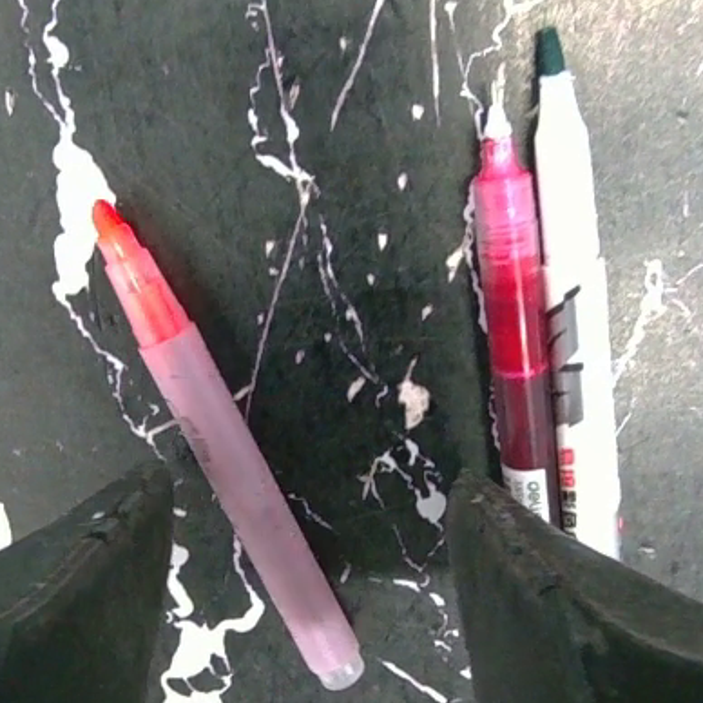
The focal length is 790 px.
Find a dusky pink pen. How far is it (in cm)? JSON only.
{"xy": [176, 354], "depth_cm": 13.7}
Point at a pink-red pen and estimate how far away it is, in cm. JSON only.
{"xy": [500, 185], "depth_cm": 12.2}
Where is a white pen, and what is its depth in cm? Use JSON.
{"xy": [566, 173], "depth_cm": 12.2}
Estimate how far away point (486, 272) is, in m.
0.128
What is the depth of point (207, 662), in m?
0.173
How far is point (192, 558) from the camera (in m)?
0.163
